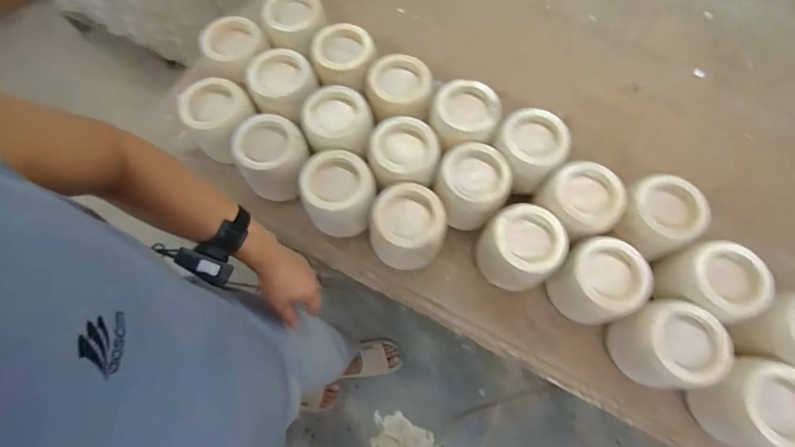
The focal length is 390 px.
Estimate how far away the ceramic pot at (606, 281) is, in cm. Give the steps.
Edge pixels: (544, 283), (653, 283)
Physical span ≈ 19.1 cm
Span in pixels = 653 − 544 = 109 px
Depth = focal length × physical span / span in pixels = 390 × 19.1 / 109 = 68.3 cm
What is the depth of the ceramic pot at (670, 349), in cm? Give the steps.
Edge pixels: (605, 344), (732, 344)
Physical span ≈ 21.2 cm
Span in pixels = 732 − 605 = 127 px
Depth = focal length × physical span / span in pixels = 390 × 21.2 / 127 = 65.1 cm
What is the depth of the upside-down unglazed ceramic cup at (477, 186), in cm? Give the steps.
Edge pixels: (472, 142), (472, 230)
Physical span ≈ 17.0 cm
Span in pixels = 230 − 142 = 88 px
Depth = focal length × physical span / span in pixels = 390 × 17.0 / 88 = 75.3 cm
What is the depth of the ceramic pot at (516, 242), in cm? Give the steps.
Edge pixels: (475, 247), (569, 247)
Physical span ≈ 16.8 cm
Span in pixels = 569 − 475 = 94 px
Depth = focal length × physical span / span in pixels = 390 × 16.8 / 94 = 69.7 cm
